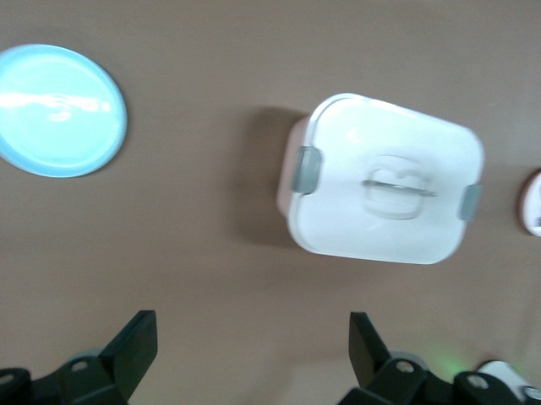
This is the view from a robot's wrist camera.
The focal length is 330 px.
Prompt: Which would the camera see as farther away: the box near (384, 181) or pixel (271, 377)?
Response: Pixel (271, 377) is further.

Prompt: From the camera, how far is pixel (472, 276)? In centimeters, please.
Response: I'd say 81.3 cm.

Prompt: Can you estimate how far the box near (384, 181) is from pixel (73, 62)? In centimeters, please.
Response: Just about 49.0 cm.

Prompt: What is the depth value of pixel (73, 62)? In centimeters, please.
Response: 46.9 cm from the camera.

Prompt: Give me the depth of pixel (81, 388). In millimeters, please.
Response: About 92 mm from the camera.

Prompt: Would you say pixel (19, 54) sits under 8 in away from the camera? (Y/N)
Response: N.

